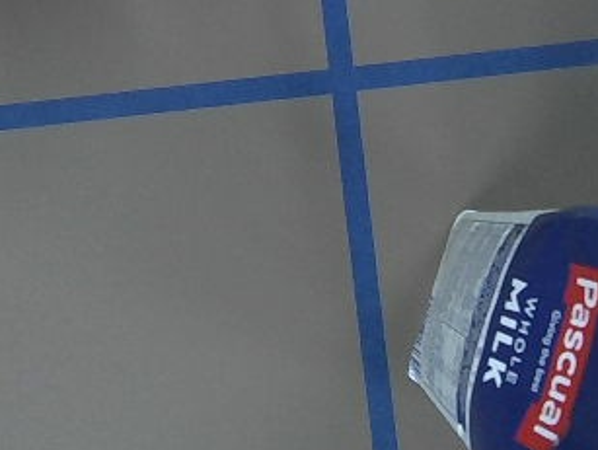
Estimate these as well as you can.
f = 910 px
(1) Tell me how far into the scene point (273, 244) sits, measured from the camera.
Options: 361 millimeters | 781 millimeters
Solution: 361 millimeters
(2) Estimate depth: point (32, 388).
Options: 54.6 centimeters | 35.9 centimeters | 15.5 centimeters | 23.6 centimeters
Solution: 35.9 centimeters
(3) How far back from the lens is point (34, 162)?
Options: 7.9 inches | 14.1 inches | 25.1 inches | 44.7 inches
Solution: 14.1 inches
